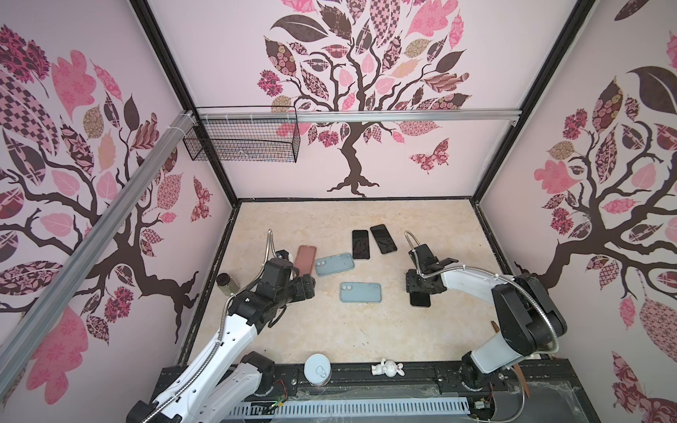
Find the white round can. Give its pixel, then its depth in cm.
(317, 371), 72.1 cm
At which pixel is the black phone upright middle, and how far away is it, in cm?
(360, 238), 109.2 cm
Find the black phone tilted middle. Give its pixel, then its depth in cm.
(382, 236), 108.3 cm
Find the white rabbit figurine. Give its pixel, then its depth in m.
(388, 368), 0.746 m
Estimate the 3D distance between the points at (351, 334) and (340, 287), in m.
0.171
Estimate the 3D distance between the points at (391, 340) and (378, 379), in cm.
12.0
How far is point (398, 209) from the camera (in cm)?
120.5
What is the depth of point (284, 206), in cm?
122.0
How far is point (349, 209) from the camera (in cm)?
119.7
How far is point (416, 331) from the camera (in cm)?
84.9
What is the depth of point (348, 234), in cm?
110.6
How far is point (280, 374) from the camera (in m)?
0.764
